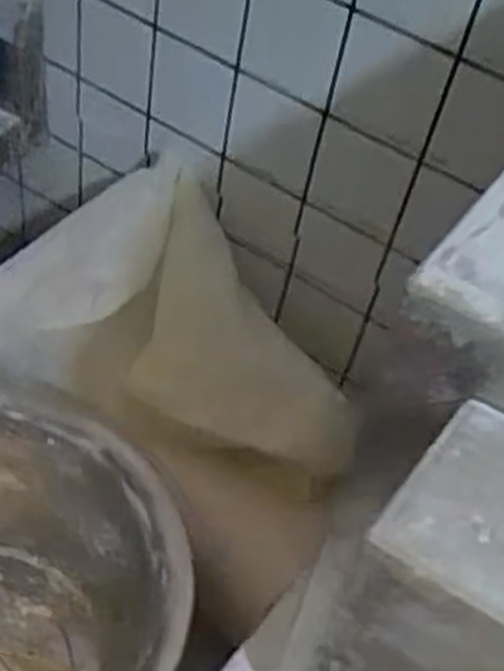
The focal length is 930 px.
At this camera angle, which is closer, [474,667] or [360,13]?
[474,667]

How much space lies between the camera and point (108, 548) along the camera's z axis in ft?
3.478

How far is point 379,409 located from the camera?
0.978 m

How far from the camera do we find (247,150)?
1.047m

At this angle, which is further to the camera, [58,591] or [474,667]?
[58,591]

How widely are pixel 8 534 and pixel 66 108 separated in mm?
534

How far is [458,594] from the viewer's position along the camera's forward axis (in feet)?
0.989

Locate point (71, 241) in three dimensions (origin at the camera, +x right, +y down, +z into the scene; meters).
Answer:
(-0.173, -0.089, 0.899)

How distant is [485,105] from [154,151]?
40.9 cm

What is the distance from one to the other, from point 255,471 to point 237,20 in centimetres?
45.9

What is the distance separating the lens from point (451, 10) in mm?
822

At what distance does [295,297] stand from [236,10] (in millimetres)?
304

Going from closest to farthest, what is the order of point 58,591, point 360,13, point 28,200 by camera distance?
1. point 360,13
2. point 58,591
3. point 28,200

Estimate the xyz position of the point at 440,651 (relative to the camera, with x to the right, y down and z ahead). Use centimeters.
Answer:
(6.7, 11.2, 32.6)

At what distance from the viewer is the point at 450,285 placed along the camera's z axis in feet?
1.141

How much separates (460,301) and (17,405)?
0.728 meters

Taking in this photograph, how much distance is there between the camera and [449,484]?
330mm

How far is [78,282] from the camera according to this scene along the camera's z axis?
852 millimetres

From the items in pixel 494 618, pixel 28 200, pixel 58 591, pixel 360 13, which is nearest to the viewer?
pixel 494 618

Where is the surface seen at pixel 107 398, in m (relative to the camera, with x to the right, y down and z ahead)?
(-0.169, 0.074, 1.085)

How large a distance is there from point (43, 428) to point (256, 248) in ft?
1.034

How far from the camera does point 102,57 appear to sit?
3.648 feet
